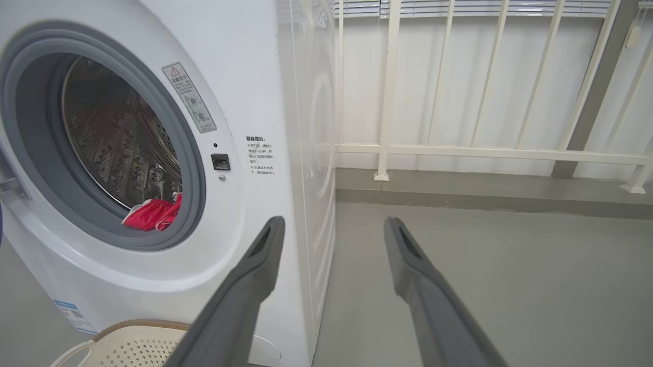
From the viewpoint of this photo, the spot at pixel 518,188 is 1171 millimeters away.
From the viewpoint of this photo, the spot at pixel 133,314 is 518 millimeters away.
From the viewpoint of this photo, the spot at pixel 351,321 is 658 millimeters away.
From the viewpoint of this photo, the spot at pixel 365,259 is 875 millimeters away.
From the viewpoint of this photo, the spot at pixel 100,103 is 592 millimeters away.
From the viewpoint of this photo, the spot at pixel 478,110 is 1096 millimeters away.
